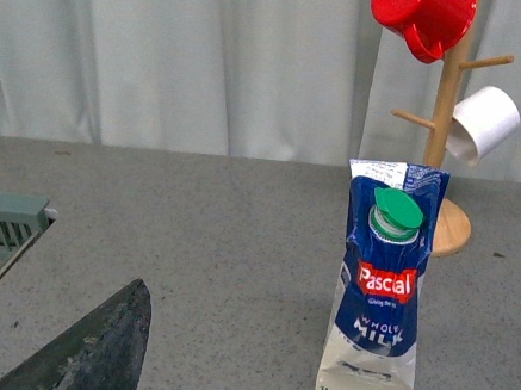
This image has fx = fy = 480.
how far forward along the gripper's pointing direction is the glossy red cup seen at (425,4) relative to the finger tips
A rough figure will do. 348 millimetres.
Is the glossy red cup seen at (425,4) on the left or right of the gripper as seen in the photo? Right.
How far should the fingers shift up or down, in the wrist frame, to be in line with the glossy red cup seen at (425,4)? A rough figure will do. 19 millimetres up.
